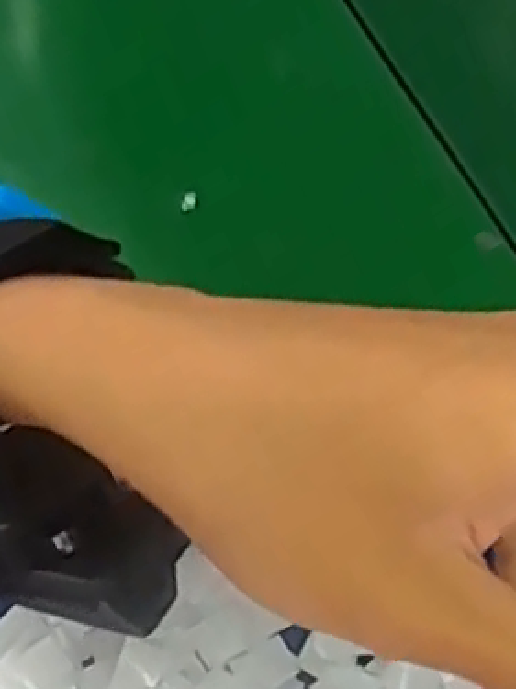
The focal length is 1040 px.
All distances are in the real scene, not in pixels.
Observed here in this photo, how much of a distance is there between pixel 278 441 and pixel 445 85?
0.349 meters

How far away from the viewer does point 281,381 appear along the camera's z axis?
179 millimetres

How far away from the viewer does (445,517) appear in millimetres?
178

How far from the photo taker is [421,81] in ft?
1.626

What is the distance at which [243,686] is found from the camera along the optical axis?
0.339 m

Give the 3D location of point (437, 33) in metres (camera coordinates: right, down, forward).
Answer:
(0.082, -0.140, 0.498)

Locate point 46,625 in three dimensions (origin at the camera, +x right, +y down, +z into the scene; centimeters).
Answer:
(-7.2, 9.5, 34.1)

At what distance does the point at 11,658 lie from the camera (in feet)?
1.107

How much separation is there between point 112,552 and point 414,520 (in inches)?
3.45

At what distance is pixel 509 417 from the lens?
16.8cm

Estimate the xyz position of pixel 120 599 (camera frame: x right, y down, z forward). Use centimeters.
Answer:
(-3.2, 6.0, 23.7)

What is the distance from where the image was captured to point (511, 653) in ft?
0.587

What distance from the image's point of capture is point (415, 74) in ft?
1.640

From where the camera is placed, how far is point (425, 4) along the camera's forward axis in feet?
1.646

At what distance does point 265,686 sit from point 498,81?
0.956 ft
